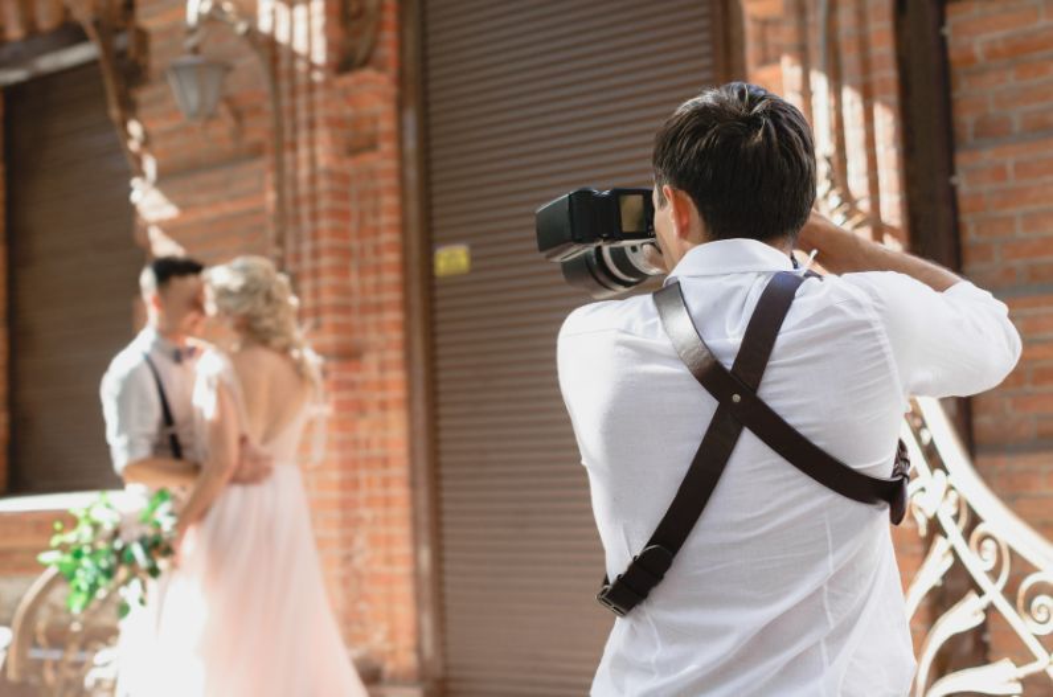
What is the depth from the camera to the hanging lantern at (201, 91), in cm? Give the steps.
Edge pixels: (198, 54), (198, 120)
True size across the line of sight ~ 29.7 cm
Size in pixels = 120 - 54 = 66 px
Focal length ~ 1300 px
Depth = focal length * true size / size in pixels = 1300 * 29.7 / 66 = 585.0 cm
